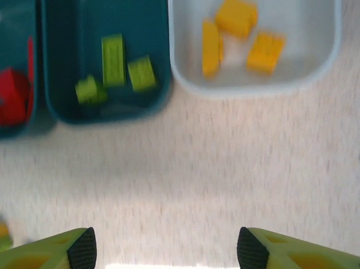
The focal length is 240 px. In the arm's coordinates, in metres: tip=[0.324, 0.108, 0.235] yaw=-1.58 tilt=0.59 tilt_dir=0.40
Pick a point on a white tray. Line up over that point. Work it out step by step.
White tray: pixel (304, 25)
Where the gripper would land: (212, 189)
Error right in the picture ≈ 0.114 m
Error up in the picture ≈ 0.193 m
Picture right, in the arm's axes = (cos(yaw), sin(yaw)) = (cos(-1.58), sin(-1.58)) = (-0.009, -1.000)
Picture up, in the arm's axes = (-sin(yaw), cos(yaw)) = (1.000, -0.009)
Move = error right × picture right + error up × picture up = 0.114 × (-0.009, -1.000) + 0.193 × (1.000, -0.009) = (0.192, -0.116) m
New position = tip + move = (0.324, 0.108) + (0.192, -0.116) = (0.516, -0.008) m
Length of the move = √(0.192² + (-0.116)²) = 0.224 m
Lined up before moving (within 0.02 m)? 0.224 ≥ 0.02, so no
